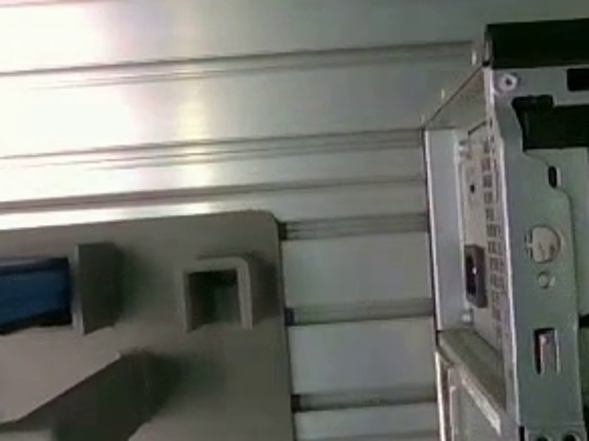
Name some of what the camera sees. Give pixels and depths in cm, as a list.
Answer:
- grey holder plate (113, 409): 31.1 cm

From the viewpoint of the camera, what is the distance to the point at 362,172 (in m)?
0.370

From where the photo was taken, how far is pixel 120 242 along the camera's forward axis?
1.224 ft

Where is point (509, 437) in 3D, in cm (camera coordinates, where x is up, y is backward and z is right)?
(-5.7, -20.8, 5.6)

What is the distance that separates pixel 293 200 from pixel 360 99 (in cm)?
5.6

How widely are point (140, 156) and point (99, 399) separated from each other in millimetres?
126

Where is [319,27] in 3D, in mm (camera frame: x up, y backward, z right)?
(91, -371, 12)

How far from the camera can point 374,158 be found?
0.370 m

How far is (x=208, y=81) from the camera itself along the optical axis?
374mm

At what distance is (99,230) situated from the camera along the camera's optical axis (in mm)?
374

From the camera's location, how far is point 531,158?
7.72 inches

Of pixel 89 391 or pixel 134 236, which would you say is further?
pixel 134 236

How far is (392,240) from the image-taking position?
0.369 meters

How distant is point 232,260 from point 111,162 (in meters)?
0.088

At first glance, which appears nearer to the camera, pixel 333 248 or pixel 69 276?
pixel 69 276

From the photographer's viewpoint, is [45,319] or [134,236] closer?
[45,319]

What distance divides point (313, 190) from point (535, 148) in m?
0.182

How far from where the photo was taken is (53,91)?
0.379m
